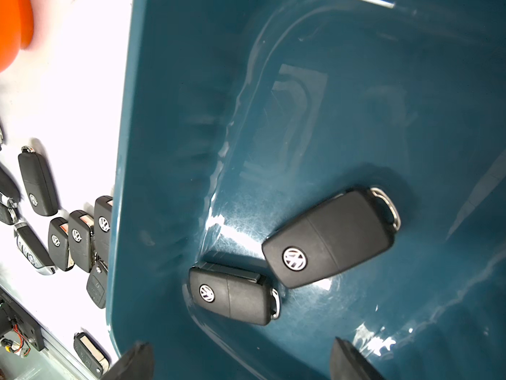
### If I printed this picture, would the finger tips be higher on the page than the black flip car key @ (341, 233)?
No.

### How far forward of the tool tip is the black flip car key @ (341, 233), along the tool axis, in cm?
3.9 cm.

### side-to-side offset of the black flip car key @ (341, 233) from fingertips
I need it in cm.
Right by 4.8 cm.

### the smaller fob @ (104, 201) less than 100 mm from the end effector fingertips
No.

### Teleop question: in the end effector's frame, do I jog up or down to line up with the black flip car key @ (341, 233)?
Up.

